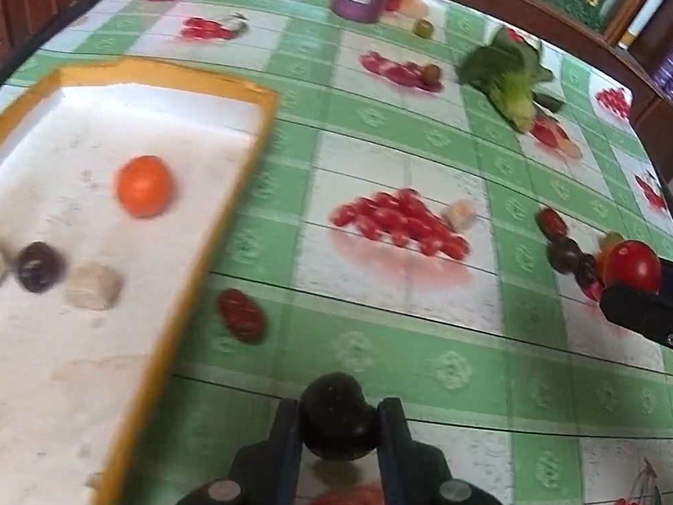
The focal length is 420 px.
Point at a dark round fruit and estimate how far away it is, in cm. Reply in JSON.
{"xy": [339, 426], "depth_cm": 11.0}
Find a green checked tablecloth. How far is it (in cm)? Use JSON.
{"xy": [450, 373], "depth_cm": 22.3}
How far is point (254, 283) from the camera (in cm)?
21.7
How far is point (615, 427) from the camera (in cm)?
23.7
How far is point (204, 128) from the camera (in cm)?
25.9
